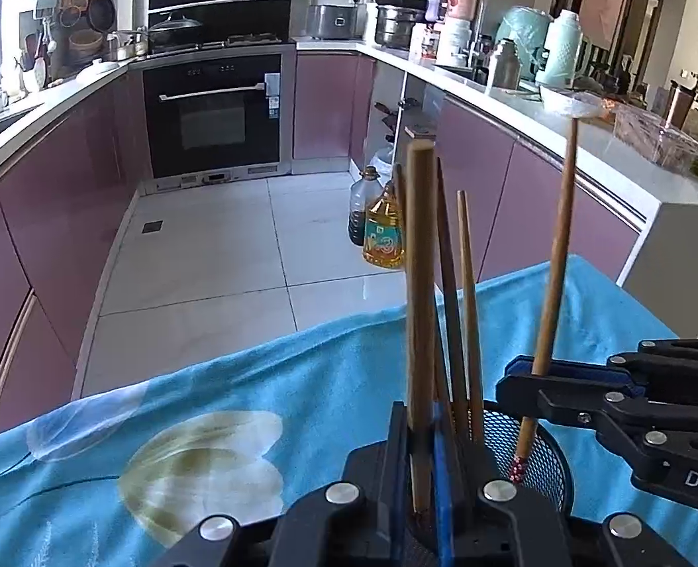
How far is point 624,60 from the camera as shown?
6.314 feet

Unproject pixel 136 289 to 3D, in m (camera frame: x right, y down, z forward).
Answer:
(-0.892, 0.013, 1.539)

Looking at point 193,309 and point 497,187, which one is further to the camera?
point 193,309

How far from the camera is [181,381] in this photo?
304mm

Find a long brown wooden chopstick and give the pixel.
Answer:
[421, 306]

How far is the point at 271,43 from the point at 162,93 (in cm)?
63.3

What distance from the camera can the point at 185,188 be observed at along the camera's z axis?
2246mm

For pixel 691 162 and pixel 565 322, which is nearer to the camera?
pixel 565 322

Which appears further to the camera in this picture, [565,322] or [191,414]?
[565,322]

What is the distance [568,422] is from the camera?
0.423 ft

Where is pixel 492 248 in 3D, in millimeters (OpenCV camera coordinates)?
(379, -96, 1039)

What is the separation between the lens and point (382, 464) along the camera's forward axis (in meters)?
0.09

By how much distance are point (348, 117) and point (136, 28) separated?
1.51m

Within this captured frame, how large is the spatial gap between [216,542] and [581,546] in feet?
0.24

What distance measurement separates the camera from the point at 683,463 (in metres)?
0.08

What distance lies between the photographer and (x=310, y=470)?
0.26 meters

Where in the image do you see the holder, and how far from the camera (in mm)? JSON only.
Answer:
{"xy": [546, 465], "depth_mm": 173}

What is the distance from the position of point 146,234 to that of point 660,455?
6.938 ft

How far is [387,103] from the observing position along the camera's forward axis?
5.927 ft
